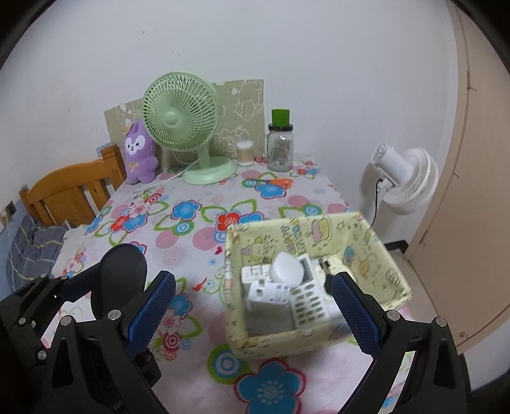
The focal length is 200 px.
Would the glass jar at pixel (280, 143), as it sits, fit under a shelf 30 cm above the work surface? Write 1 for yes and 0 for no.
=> 1
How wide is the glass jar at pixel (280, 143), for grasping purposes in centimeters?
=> About 7.7 cm
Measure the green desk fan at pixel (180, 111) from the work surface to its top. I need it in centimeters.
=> About 30.0 cm
